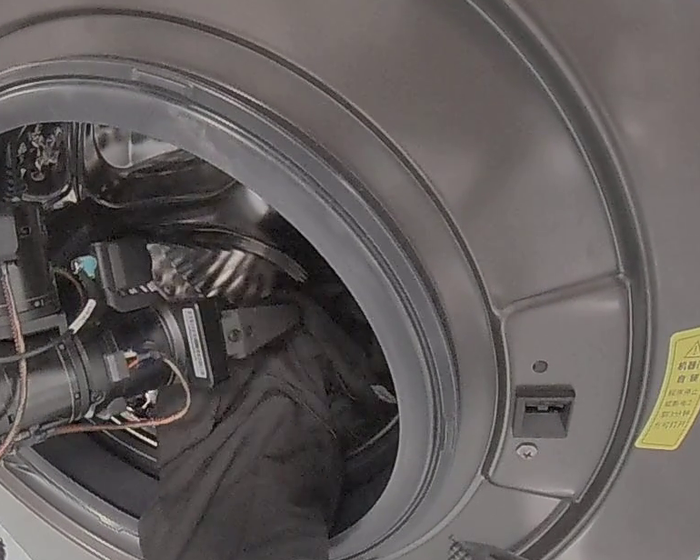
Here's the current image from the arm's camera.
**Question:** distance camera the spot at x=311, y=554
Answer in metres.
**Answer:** 0.231

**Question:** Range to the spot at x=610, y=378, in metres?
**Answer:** 0.159

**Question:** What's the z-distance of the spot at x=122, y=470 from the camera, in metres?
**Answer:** 0.322

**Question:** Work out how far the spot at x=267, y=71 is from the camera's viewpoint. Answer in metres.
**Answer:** 0.132

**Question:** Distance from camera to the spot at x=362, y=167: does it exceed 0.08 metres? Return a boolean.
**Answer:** true

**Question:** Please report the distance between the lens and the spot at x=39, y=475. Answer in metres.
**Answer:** 0.296

